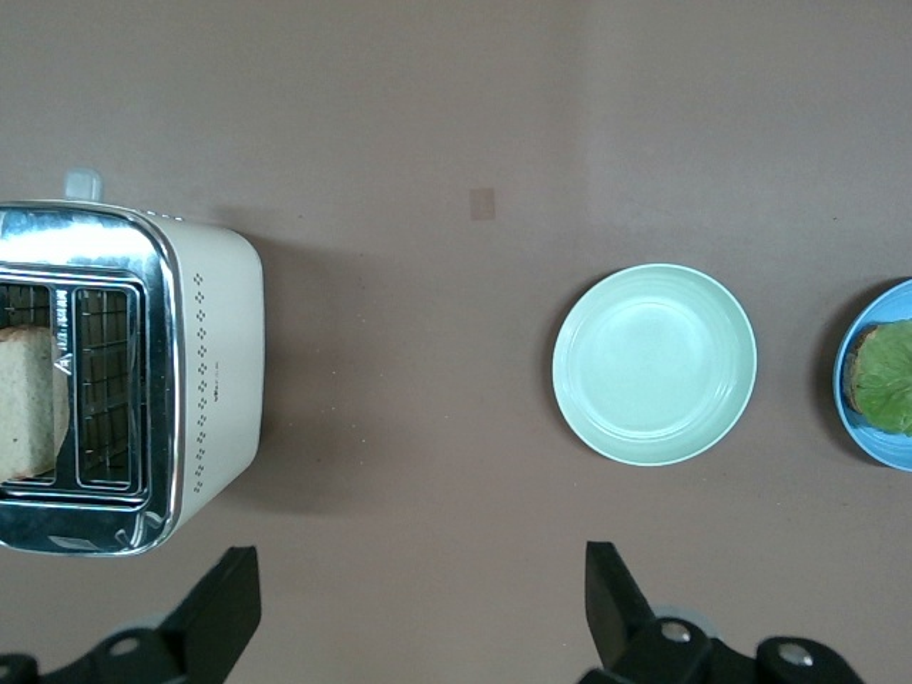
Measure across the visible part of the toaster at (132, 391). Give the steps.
True span ≈ 24.0 cm
Endpoints: (132, 210), (132, 553)
Span in pixels = 553 − 210 = 343 px
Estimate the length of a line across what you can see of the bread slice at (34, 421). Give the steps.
True span ≈ 10.2 cm
Endpoints: (34, 327), (34, 475)
Span in pixels = 475 − 327 = 148 px
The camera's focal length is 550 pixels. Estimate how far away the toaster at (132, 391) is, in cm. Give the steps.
Depth = focal length × true span / span in pixels = 550 × 24.0 / 343 = 38.5 cm
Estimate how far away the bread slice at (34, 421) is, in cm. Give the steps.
Depth = focal length × true span / span in pixels = 550 × 10.2 / 148 = 37.9 cm
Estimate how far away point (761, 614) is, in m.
0.591
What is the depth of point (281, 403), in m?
0.560
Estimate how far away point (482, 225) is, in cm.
53.7
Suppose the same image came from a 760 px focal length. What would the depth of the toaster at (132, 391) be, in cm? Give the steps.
Depth = focal length × true span / span in pixels = 760 × 24.0 / 343 = 53.2 cm
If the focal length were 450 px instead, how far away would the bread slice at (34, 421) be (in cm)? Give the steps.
Depth = focal length × true span / span in pixels = 450 × 10.2 / 148 = 31.0 cm
